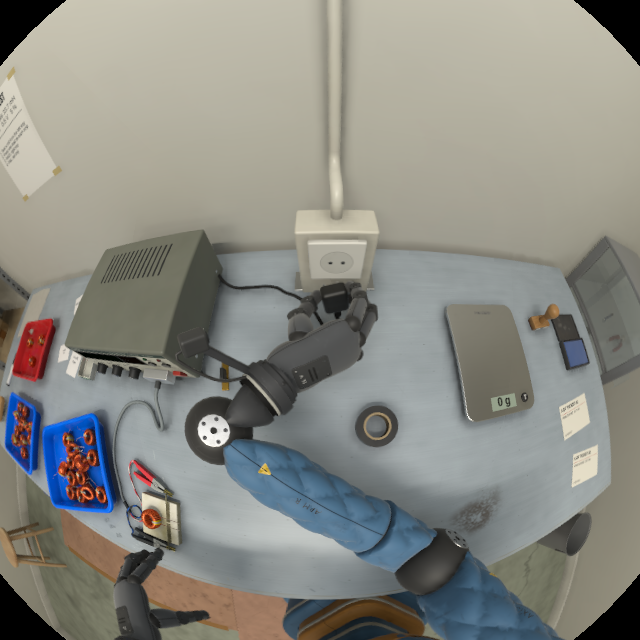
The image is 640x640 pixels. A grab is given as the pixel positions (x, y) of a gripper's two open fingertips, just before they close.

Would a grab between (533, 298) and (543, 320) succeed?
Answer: No

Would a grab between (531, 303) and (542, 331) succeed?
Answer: No

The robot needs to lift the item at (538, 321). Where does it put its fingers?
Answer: [[544, 305], [553, 325]]

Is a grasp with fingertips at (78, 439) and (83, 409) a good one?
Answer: Yes

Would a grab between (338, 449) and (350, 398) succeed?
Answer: No

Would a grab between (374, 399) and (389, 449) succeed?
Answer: Yes

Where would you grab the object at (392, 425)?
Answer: [[368, 400], [381, 452]]

